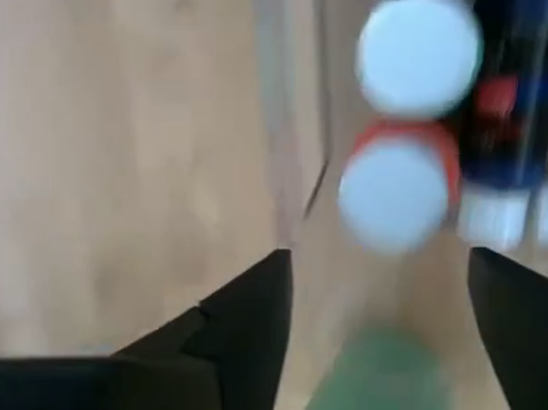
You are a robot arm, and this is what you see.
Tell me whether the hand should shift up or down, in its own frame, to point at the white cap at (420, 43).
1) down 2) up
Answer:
2
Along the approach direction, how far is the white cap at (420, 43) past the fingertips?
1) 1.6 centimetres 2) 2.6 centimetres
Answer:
2
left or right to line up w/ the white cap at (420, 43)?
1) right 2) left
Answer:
1
